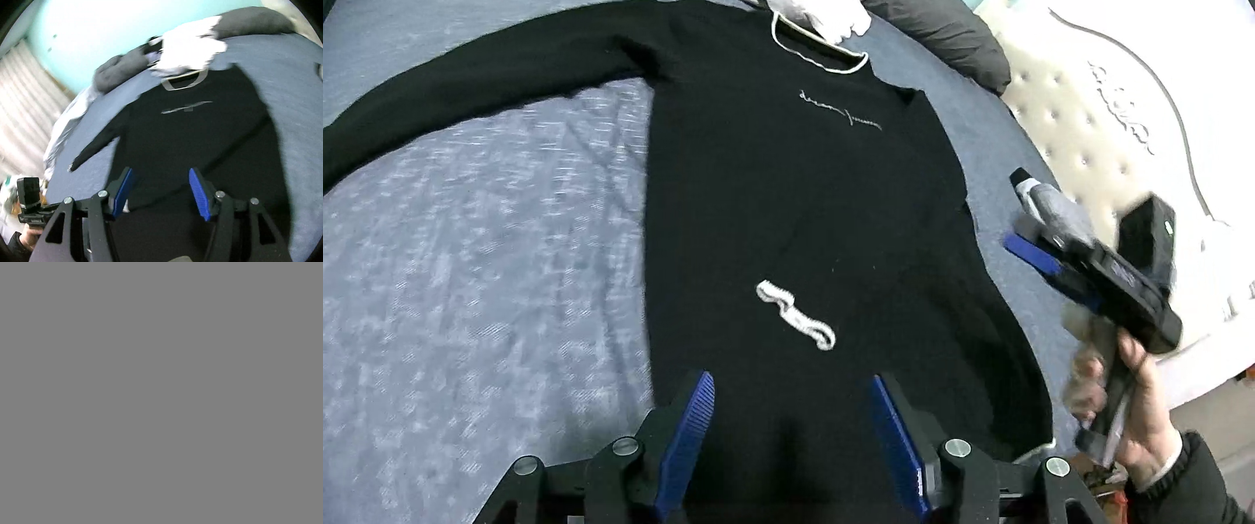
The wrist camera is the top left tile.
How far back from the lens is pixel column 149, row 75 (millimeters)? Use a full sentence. In camera coordinates, pixel column 149, row 75 has a depth of 687 millimeters.
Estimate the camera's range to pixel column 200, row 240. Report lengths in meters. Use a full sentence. Relative to the camera, pixel column 200, row 240 sits at a depth of 0.130 meters.
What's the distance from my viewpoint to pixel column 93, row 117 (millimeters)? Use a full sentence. From the viewpoint of this photo, pixel column 93, row 117 is 791 millimeters away.
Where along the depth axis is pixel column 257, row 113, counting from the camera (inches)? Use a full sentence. Along the camera's viewing axis, pixel column 257, row 113 is 7.3 inches out.
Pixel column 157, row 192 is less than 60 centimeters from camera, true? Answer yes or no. Yes.
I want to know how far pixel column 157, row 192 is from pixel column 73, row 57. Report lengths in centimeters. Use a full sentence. Pixel column 73, row 57 lies at a distance from pixel column 157, row 192 of about 183.9 centimeters.
